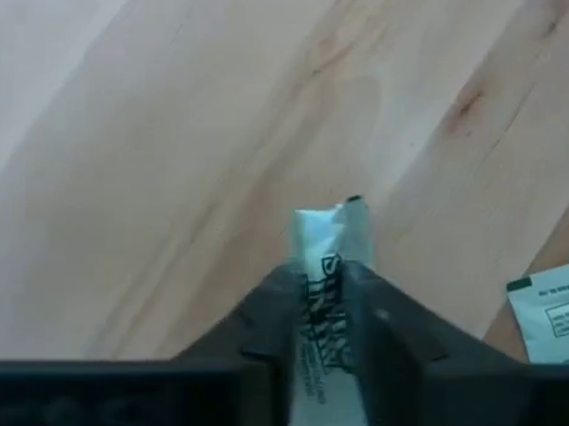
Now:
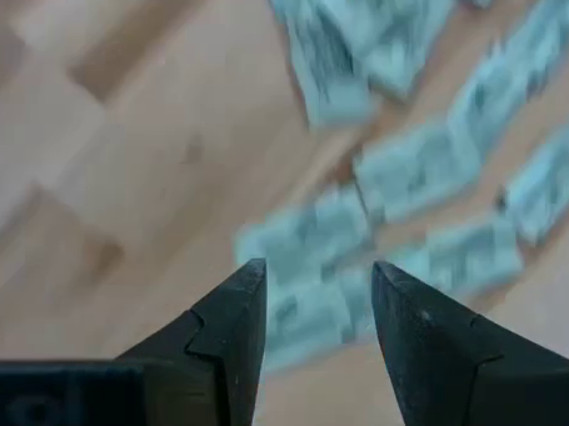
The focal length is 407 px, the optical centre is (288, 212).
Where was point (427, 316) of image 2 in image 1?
on the gripper
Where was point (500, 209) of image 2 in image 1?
out of view
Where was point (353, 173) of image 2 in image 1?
out of view
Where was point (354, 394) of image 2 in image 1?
out of view
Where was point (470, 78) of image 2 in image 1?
out of view
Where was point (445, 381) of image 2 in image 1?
on the gripper
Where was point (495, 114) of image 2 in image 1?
out of view
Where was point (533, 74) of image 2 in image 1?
out of view
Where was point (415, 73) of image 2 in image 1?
out of view
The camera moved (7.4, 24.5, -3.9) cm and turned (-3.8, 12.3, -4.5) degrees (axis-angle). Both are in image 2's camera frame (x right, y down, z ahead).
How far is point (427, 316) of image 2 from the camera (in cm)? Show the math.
Match in image 1: it moves with the camera, so can't triangulate
Estimated depth ≈ 7.5 cm
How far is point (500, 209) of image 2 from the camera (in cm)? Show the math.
Match in image 1: out of view, so can't triangulate
Estimated depth ≈ 20.5 cm
